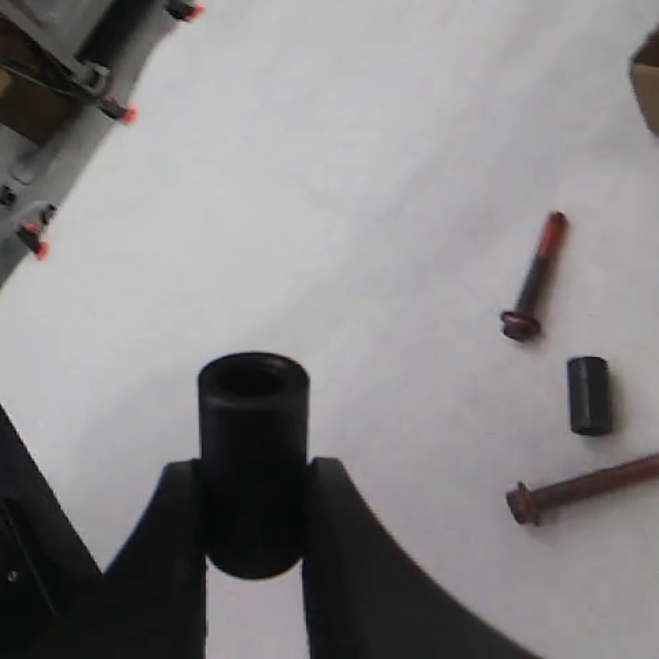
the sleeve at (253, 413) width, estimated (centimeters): 1.7
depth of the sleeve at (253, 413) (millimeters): 99
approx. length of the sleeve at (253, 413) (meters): 0.036
